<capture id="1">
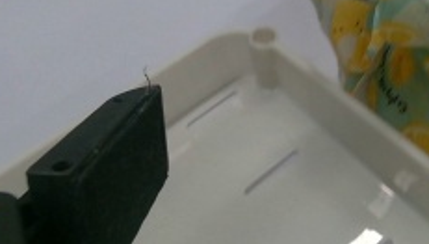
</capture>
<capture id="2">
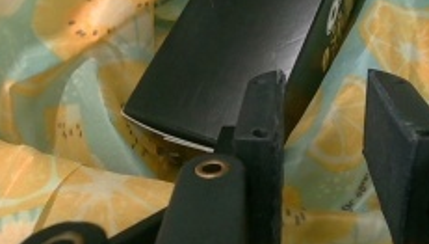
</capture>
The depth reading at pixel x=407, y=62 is fifteen centimetres.
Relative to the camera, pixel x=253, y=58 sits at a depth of thirteen centimetres.
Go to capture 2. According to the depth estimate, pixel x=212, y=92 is thirteen centimetres from the camera.
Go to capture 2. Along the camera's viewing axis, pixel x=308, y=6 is fourteen centimetres out.
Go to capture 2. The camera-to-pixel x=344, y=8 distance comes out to sixteen centimetres.
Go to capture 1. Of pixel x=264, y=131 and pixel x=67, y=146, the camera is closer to pixel x=67, y=146.
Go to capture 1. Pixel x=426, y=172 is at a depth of sixteen centimetres.
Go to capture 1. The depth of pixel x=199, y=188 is twenty-one centimetres.
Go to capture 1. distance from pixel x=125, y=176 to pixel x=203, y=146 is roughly fourteen centimetres
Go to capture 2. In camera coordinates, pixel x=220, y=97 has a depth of thirteen centimetres.
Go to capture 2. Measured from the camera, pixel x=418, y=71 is fifteen centimetres away.
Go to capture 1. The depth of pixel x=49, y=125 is twenty-seven centimetres.
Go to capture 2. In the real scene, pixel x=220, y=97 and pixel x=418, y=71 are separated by eight centimetres, point to point.
